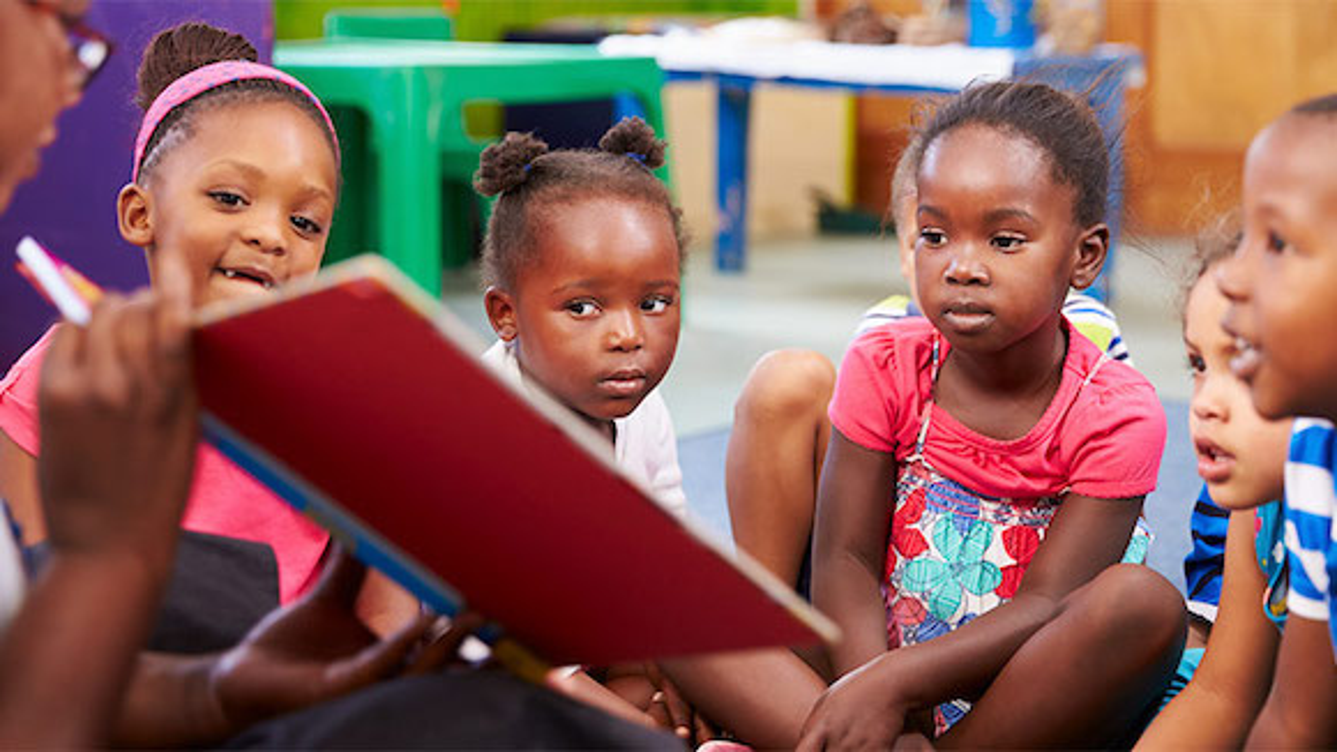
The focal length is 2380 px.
**Question:** how far is it the red book seen at <469, 478> to the pink headband seen at <208, 84>
(Unit: feet)
**Answer:** They're about 2.0 ft apart.

**Question:** Identify the one closer to the camera: the red book or the girl seen at <591, 307>.
**Answer:** Closer: the red book

**Question:** What is the depth value of the floral print dress? (Unit: feet)
**Answer:** Approximately 5.7 ft.

**Question:** what is distance of the pink headband to the camera
(Unit: feet)
**Answer:** Estimated at 5.5 ft.

